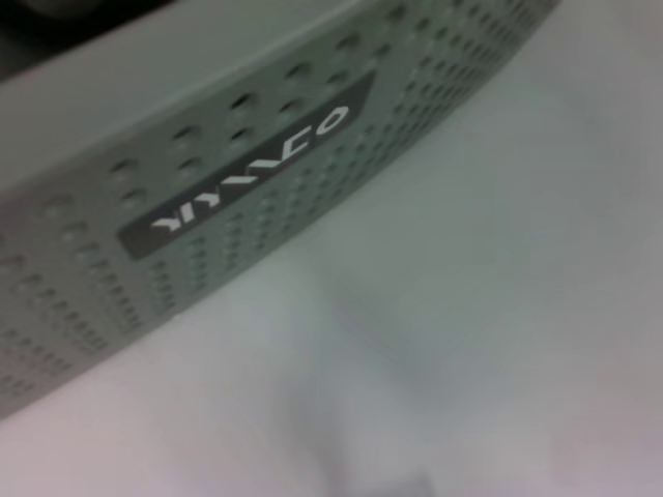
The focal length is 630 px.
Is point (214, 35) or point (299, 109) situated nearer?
point (214, 35)

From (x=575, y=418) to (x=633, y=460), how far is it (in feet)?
0.083

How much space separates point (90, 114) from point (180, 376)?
6.10 inches

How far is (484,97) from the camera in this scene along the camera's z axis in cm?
25.6

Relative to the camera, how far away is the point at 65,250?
0.329 ft

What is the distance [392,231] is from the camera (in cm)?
23.3

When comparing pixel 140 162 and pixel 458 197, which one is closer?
pixel 140 162

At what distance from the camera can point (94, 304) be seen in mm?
134

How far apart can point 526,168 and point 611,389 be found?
89 mm

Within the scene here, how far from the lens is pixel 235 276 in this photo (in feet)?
0.699

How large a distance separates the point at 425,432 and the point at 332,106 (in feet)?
0.438

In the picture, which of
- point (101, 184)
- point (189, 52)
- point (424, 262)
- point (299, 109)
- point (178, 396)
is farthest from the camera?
point (424, 262)

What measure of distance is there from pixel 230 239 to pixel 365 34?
0.071m

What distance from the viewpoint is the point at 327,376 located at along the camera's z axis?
8.45 inches

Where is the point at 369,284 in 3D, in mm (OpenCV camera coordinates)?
(16, 11, 226)

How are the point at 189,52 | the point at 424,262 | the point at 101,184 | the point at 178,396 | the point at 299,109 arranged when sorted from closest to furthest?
the point at 189,52, the point at 101,184, the point at 299,109, the point at 178,396, the point at 424,262

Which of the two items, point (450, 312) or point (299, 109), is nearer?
point (299, 109)

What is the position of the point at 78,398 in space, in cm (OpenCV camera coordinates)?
(-7.7, 4.6, 19.9)

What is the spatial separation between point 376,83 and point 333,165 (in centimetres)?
3.7

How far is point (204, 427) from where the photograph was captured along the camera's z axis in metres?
0.203

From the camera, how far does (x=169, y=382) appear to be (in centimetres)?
20.5

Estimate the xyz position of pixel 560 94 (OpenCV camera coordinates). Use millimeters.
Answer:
(97, -65, 263)

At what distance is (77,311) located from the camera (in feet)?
0.429
